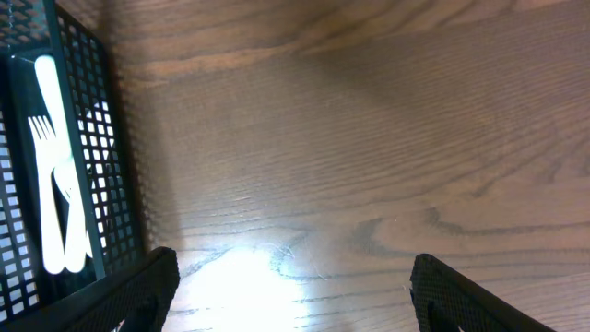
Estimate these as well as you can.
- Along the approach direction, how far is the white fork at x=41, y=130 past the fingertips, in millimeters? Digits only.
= 210
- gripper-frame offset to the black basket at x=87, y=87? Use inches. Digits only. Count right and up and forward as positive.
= [-7, 1, 7]
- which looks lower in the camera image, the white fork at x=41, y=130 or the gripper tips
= The gripper tips.
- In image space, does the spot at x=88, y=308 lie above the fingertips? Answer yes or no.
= No.
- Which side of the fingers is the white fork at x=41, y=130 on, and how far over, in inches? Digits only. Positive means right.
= -10
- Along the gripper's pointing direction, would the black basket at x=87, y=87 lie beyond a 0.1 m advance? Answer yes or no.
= Yes.
